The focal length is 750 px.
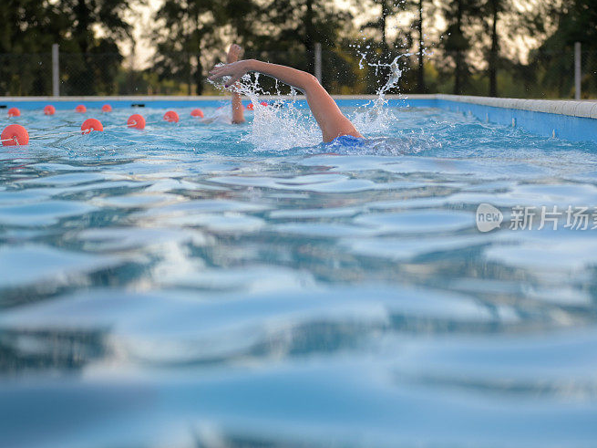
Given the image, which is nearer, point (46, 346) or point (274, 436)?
point (274, 436)

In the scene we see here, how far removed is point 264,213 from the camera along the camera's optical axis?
3.03 metres

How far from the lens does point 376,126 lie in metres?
8.08

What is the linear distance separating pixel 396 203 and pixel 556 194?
0.83 m

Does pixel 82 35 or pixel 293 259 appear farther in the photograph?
pixel 82 35

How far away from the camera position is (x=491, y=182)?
156 inches

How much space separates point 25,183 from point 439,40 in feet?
68.8

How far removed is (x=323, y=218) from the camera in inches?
115

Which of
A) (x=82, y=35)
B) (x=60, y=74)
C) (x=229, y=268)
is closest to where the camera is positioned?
(x=229, y=268)

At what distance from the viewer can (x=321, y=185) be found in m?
3.83

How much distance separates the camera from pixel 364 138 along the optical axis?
17.9ft

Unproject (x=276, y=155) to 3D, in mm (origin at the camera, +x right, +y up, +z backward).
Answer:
(-155, 486, -5340)

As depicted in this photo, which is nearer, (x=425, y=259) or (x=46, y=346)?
(x=46, y=346)

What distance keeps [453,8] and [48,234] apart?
2281 cm

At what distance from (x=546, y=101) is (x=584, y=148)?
1.58 m

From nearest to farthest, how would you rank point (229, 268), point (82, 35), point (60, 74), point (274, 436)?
point (274, 436)
point (229, 268)
point (60, 74)
point (82, 35)

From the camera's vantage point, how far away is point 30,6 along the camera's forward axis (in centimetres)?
2288

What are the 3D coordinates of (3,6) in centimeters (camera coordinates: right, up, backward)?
(-873, 642, -2234)

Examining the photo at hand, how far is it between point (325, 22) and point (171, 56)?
17.0ft

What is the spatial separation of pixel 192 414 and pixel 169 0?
23469 millimetres

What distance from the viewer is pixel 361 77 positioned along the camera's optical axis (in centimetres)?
2106

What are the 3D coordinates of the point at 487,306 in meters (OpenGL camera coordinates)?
(0.45, -0.20, -1.79)

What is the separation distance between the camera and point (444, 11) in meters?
23.7
